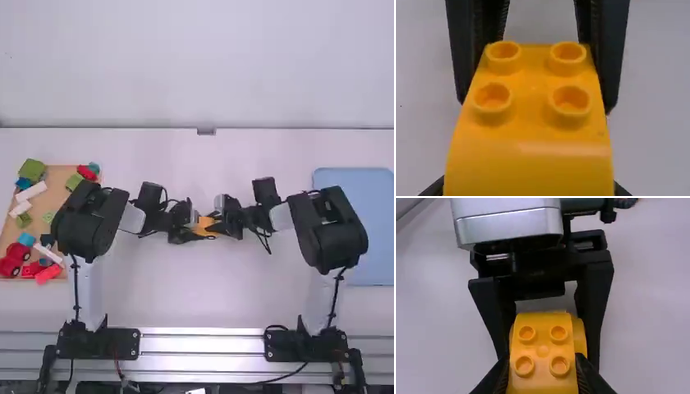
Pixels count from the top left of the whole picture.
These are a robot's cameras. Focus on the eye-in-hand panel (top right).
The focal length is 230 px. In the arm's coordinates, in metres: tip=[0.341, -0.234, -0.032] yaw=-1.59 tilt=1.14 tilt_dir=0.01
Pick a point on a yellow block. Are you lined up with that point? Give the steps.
Yellow block: at (529, 188)
Going straight down, the gripper lands at: (523, 185)
Gap right in the picture ≈ 0.004 m
Gap up in the picture ≈ -0.018 m
Picture right, in the arm's axes = (cos(yaw), sin(yaw)) = (cos(-1.59), sin(-1.59)) = (-0.019, -1.000)
Picture up, in the arm's axes = (-sin(yaw), cos(yaw)) = (1.000, -0.019)
Move = gap right × picture right + gap up × picture up = 0.004 × (-0.019, -1.000) + (-0.018) × (1.000, -0.019) = (-0.018, -0.004) m
Target = tip + move = (0.341, -0.234) + (-0.018, -0.004) = (0.323, -0.238) m
Length of the move = √((-0.018)² + (-0.004)²) = 0.018 m
Lined up (within 0.02 m)? 0.018 < 0.02, so yes
